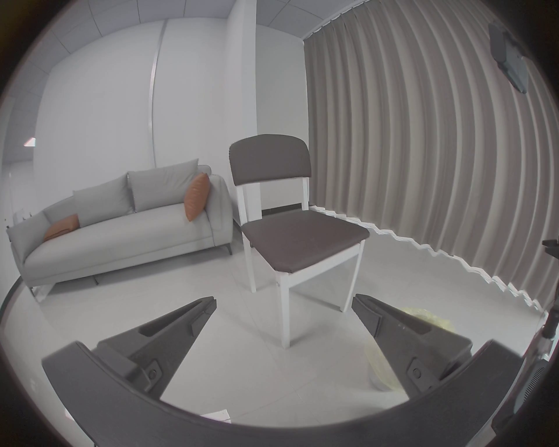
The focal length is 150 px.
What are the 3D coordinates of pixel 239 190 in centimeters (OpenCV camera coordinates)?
(-18.8, -16.0, 70.2)

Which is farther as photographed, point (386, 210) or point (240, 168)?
point (386, 210)

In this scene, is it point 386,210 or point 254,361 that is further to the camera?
point 386,210

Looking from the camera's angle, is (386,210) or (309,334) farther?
(386,210)

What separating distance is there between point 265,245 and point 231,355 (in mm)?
496

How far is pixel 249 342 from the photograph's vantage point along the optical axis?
0.550 metres

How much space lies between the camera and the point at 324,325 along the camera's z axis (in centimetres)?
61.9

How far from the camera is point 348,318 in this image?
0.632 metres

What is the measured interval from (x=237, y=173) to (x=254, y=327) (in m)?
0.709

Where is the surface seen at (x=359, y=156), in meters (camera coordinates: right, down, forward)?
(0.952, -0.807, 1.607)

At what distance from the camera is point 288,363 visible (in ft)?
1.523

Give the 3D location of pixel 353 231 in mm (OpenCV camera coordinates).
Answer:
(283, 30, 552)

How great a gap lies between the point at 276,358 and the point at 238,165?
0.825 meters

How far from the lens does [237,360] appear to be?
47.1 cm

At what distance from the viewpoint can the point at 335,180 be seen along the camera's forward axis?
6.497 ft

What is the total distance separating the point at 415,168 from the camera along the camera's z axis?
109.9 centimetres

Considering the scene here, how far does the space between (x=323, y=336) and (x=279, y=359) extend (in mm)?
217

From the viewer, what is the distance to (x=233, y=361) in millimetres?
466

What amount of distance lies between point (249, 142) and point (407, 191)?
1489 mm

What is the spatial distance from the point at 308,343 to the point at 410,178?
1.598 metres

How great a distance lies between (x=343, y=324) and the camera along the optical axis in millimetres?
611
